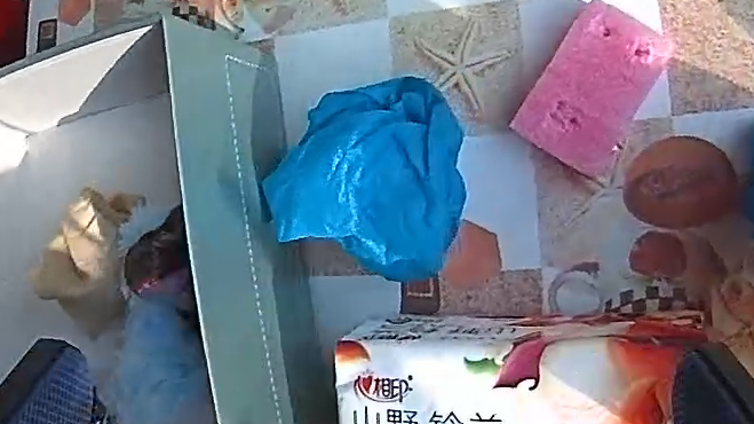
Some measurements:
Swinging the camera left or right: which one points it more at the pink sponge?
right
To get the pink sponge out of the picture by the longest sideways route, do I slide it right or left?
left
